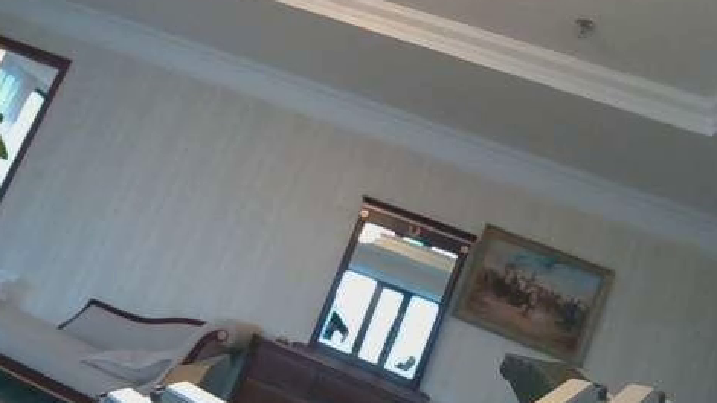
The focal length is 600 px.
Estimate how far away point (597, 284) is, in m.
3.540
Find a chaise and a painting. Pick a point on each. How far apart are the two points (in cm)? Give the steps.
Chaise: pixel (43, 344), depth ≈ 311.7 cm
Painting: pixel (531, 290), depth ≈ 357.2 cm
Offset in the image plane ≈ 269.8 cm
Depth offset = 357.2 - 311.7 = 45.5 cm
Straight-line distance = √(offset in the image plane² + depth offset²) = √(269.8² + 45.5²) = 273.6 cm
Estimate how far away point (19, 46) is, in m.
4.250
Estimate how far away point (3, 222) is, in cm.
401.0
